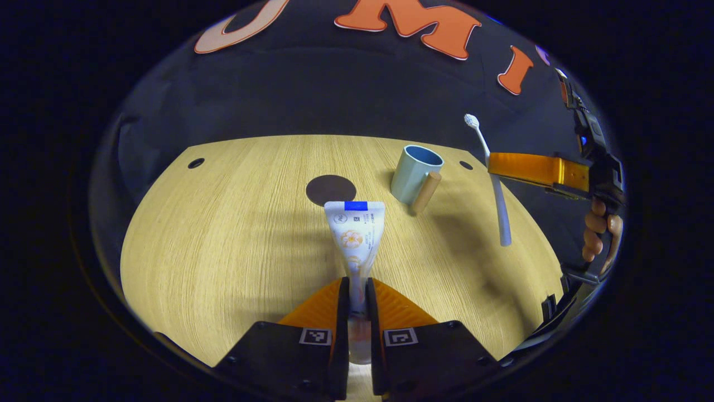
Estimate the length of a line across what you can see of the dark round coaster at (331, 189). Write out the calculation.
Real size ≈ 9.2 cm
Edge pixels: (306, 194), (354, 184)
Apparent size = √((354 - 306)² + (194 - 184)²) = 49 px
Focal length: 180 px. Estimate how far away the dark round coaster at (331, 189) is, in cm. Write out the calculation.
Distance from the camera = focal length · real size / apparent size = 180 · 9.2 / 49 = 33.8 cm
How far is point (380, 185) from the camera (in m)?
0.352
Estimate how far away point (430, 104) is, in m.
0.418
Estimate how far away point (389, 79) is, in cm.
34.3
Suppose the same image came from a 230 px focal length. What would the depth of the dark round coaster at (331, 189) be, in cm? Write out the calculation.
Distance from the camera = focal length · real size / apparent size = 230 · 9.2 / 49 = 43.2 cm
